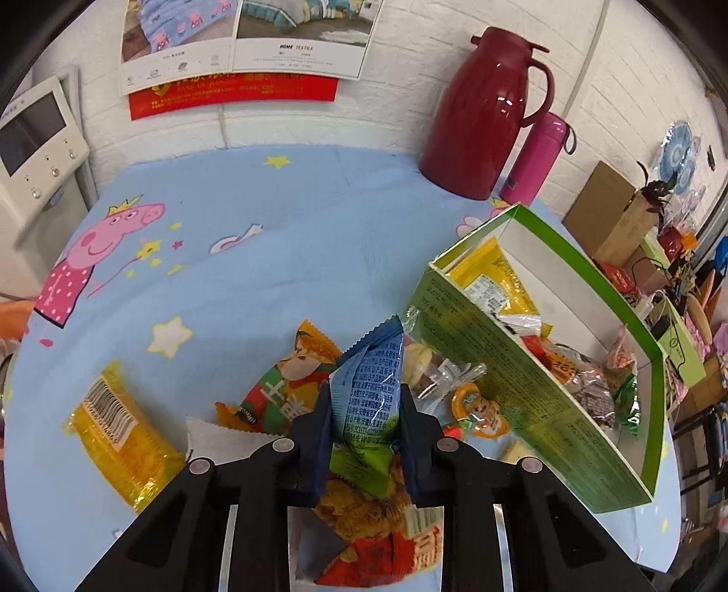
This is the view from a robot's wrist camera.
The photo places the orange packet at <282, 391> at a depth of 15.6 centimetres.
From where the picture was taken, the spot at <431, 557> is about 10.3 centimetres away.
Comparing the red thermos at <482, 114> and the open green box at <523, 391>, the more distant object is the red thermos.
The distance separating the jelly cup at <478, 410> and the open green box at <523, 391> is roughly 3.5 centimetres.
